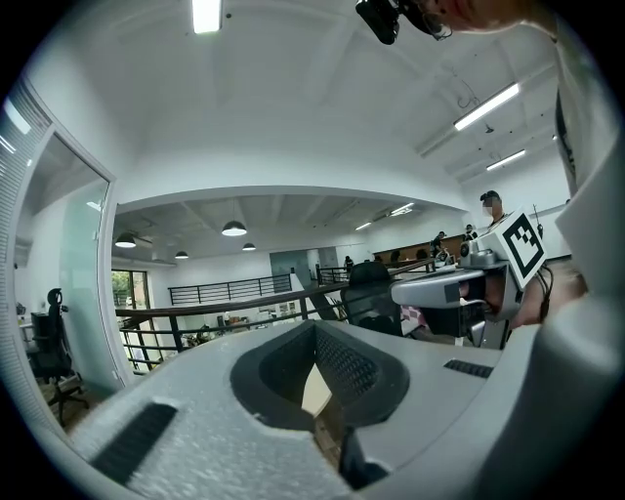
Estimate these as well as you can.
Tell me which of the spot at (221, 329) and the spot at (439, 167) sits nearer to the lens.
=> the spot at (221, 329)
Who's closer to the camera, the spot at (192, 140) or the spot at (431, 156)?
=> the spot at (192, 140)
how far the spot at (415, 140) from the spot at (192, 140)
Use metres. A rough figure will do.
=> 4.5 meters
nearer the camera? the spot at (415, 140) or the spot at (190, 301)
=> the spot at (415, 140)
what is distance of the spot at (203, 319) to the camera
Use metres. A rough figure will do.
=> 6.1 meters
